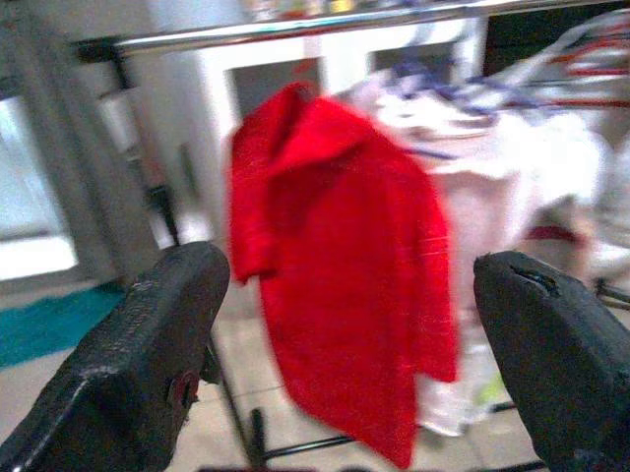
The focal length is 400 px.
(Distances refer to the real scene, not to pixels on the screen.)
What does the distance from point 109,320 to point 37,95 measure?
1240 millimetres

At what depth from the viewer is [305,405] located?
744 mm

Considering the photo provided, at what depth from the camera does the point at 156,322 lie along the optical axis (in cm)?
6.5

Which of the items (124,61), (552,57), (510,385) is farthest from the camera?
(552,57)

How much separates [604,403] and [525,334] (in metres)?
0.018

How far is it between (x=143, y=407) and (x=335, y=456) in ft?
3.004

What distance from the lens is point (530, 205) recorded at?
0.430 meters

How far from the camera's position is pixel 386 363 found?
0.551m

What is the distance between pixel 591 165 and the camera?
42.5cm

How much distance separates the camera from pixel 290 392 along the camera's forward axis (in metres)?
0.749

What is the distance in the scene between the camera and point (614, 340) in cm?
6.2

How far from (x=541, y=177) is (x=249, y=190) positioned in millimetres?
362

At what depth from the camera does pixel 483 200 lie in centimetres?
45.6

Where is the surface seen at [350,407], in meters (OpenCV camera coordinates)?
(0.054, 0.288, 0.672)

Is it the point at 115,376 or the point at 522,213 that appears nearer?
the point at 115,376

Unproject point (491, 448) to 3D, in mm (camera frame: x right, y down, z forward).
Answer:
(364, 448, 840)

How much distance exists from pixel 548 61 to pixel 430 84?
18.4cm

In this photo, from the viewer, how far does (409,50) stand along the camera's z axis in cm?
94.2

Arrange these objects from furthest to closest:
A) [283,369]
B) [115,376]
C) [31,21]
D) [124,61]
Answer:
[31,21] → [283,369] → [124,61] → [115,376]

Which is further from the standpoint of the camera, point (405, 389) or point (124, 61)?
point (405, 389)

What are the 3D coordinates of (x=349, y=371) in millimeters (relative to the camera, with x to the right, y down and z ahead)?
(49, 209, 619)

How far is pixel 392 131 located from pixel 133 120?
0.306m
